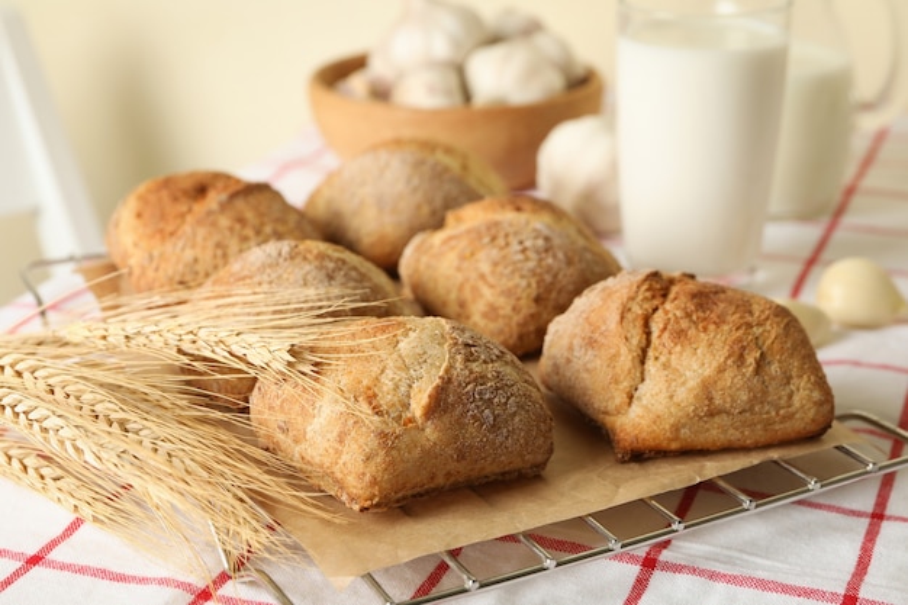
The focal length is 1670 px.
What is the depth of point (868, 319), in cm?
71.5
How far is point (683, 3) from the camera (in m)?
0.749
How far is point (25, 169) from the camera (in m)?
0.987
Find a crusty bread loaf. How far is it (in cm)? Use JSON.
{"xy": [409, 414], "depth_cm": 56.8}
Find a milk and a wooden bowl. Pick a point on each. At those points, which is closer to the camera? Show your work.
Milk: at (696, 141), depth: about 74.6 cm
Wooden bowl: at (448, 125), depth: about 87.5 cm
Compare the depths: 74.6 < 87.5
Closer to the camera: milk
